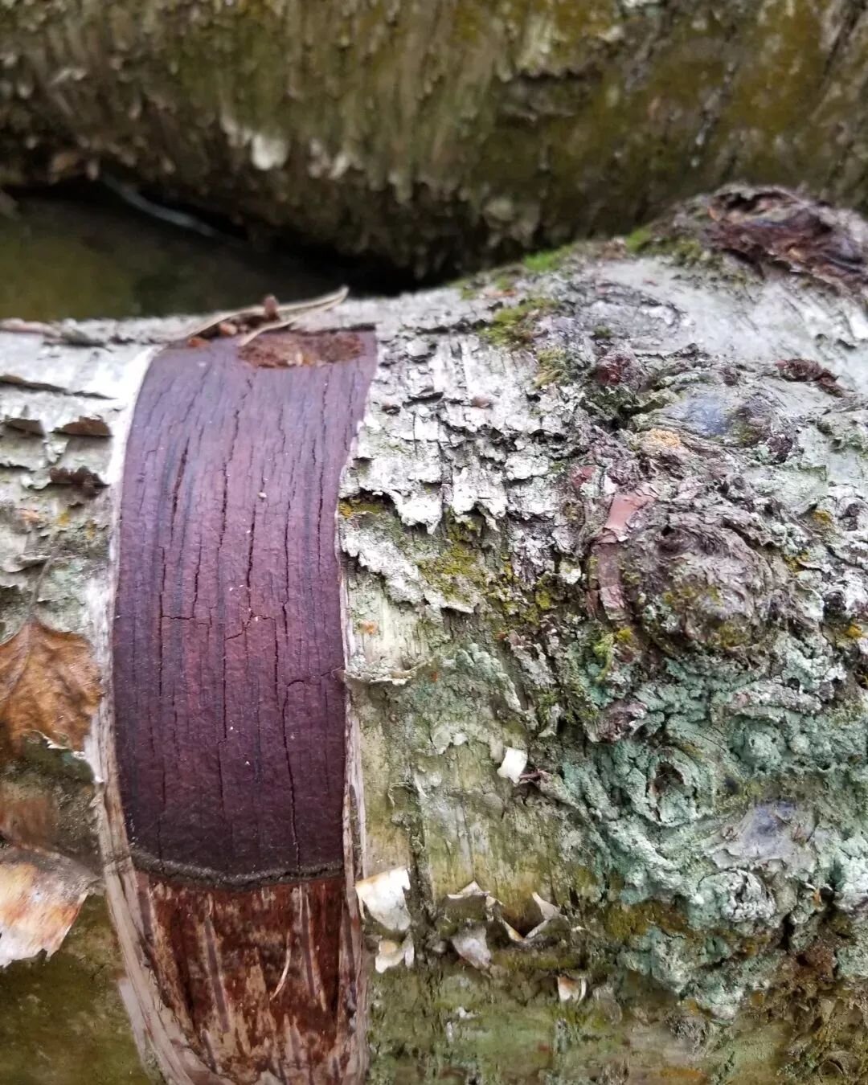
open gripper how much for the reddish brown wood at (235, 610)? A rough figure will do. Tell me briefly. -> Maybe 7 cm.
